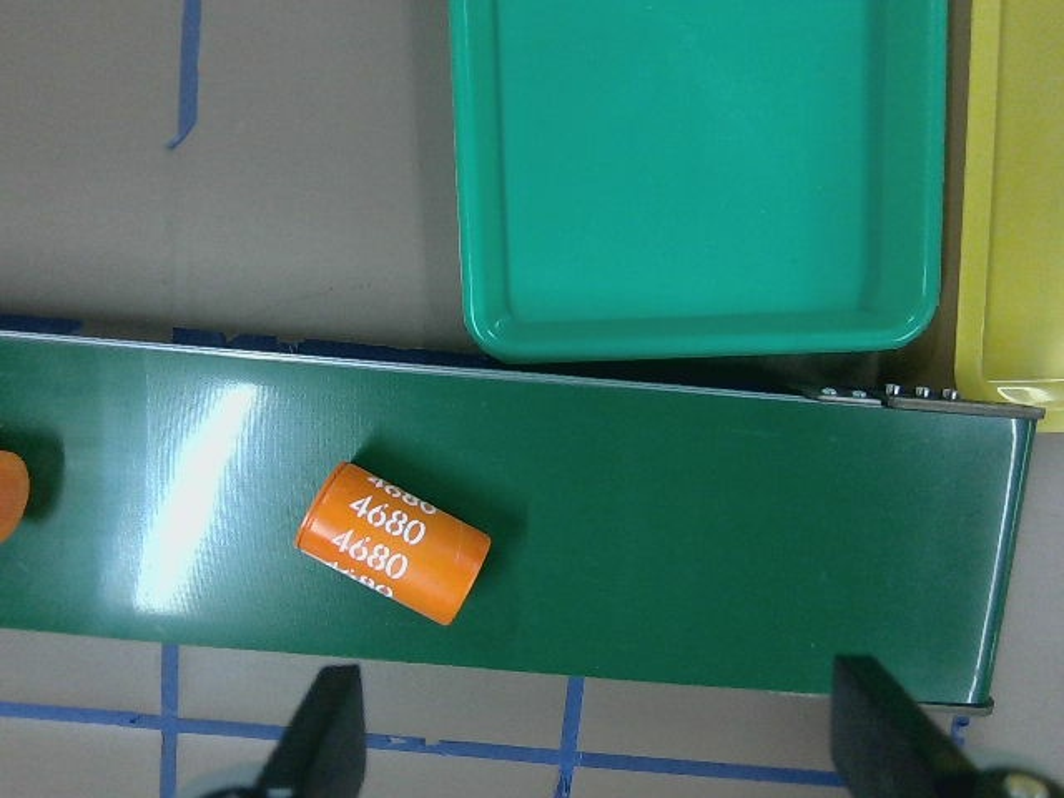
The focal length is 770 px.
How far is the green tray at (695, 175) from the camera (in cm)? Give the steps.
Physical span ≈ 24.9 cm
Edge pixels: (459, 180), (941, 180)
Apparent span = 941 - 459 = 482 px
Distance = focal length × physical span / apparent span = 770 × 24.9 / 482 = 39.8 cm
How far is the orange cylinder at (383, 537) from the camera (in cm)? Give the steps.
Physical span ≈ 8.2 cm
Edge pixels: (315, 501), (471, 583)
Apparent span = √((471 - 315)² + (583 - 501)²) = 176 px
Distance = focal length × physical span / apparent span = 770 × 8.2 / 176 = 35.9 cm
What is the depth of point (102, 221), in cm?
43.2
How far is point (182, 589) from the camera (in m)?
0.391
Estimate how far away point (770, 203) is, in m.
0.423
